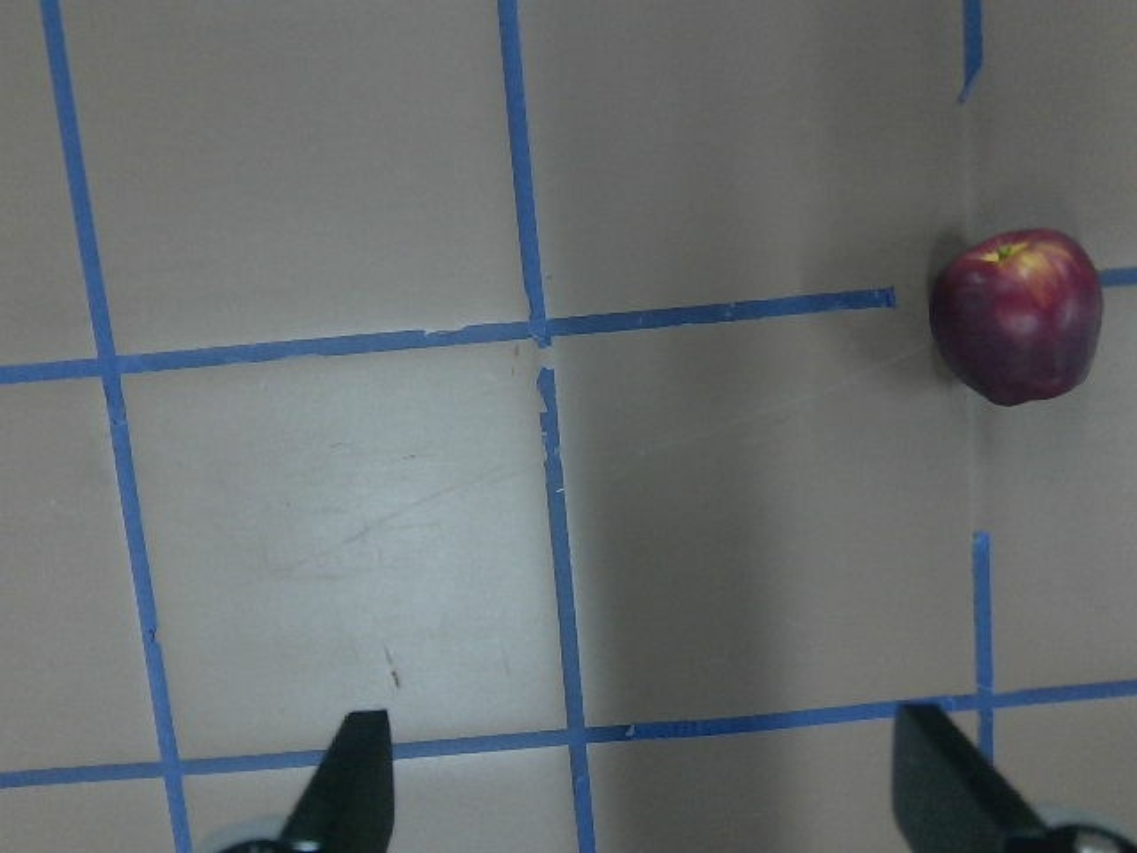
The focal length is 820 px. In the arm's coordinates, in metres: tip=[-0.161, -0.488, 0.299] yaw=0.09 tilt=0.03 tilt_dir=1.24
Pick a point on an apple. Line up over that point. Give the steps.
Apple: pixel (1017, 302)
Spot straight below the gripper: (593, 484)
Gap right in the picture ≈ 0.199 m
Gap up in the picture ≈ 0.093 m
Picture right, in the arm's axes = (cos(yaw), sin(yaw)) = (cos(0.09), sin(0.09)) = (0.996, 0.090)
Picture up, in the arm's axes = (-sin(yaw), cos(yaw)) = (-0.090, 0.996)
Move = gap right × picture right + gap up × picture up = 0.199 × (0.996, 0.090) + 0.093 × (-0.090, 0.996) = (0.190, 0.111) m
New position = tip + move = (-0.161, -0.488) + (0.190, 0.111) = (0.029, -0.377) m
Distance to move = √(0.190² + 0.111²) = 0.220 m
Lined up to begin with (within 0.02 m)? 0.220 ≥ 0.02, so no
